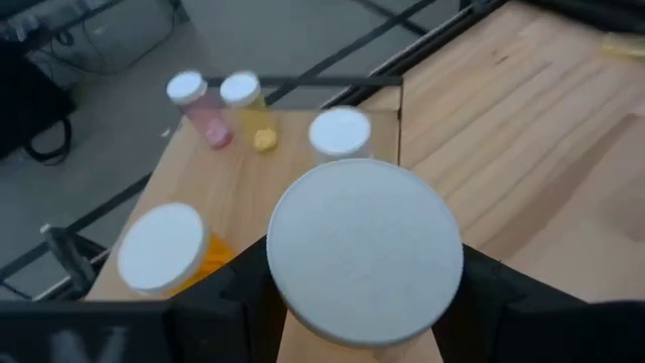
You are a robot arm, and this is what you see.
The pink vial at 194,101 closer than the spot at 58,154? Yes.
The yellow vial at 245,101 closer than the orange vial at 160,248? No.
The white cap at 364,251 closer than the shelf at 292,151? Yes.
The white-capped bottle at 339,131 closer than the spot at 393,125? Yes.
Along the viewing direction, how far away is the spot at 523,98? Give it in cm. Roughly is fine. 43 cm.
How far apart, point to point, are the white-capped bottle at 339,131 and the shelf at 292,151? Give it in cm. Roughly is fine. 9 cm.
